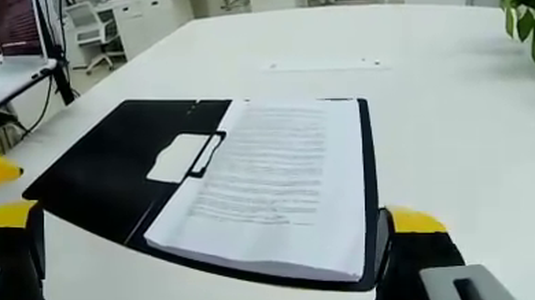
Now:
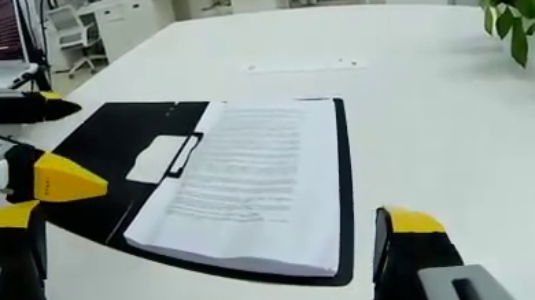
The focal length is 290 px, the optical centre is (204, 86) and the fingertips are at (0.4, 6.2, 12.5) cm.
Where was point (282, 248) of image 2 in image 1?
[306, 252]
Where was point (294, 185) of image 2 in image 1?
[319, 187]
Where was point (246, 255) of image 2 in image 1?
[270, 259]
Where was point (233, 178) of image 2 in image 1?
[257, 179]
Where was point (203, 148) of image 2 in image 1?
[226, 148]
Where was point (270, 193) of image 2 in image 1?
[295, 195]
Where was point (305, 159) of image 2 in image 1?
[329, 160]
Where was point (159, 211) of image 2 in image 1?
[181, 212]
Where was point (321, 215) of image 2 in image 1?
[347, 218]
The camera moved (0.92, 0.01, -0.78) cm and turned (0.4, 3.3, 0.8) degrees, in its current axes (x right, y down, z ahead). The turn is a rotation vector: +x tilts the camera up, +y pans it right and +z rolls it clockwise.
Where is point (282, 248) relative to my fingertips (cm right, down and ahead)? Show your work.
Match in image 1: (306, 252)
Lens distortion: too large to triangulate
Depth by eye ≈ 22.3 cm
Right of the camera ≈ 6.9 cm
Down from the camera ≈ 14.5 cm
From the fingertips = (right, down, depth) − fingertips = (6.9, 14.5, 22.3) − (0.4, 6.2, 12.5) = (6.5, 8.3, 9.8) cm
Would closing now pinch that exact spot? no
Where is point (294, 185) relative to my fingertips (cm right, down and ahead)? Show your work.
Match in image 1: (319, 187)
Lens distortion: too large to triangulate
Depth by eye ≈ 29.3 cm
Right of the camera ≈ 9.8 cm
Down from the camera ≈ 10.8 cm
From the fingertips = (right, down, depth) − fingertips = (9.8, 10.8, 29.3) − (0.4, 6.2, 12.5) = (9.4, 4.6, 16.8) cm
Would closing now pinch that exact spot? no
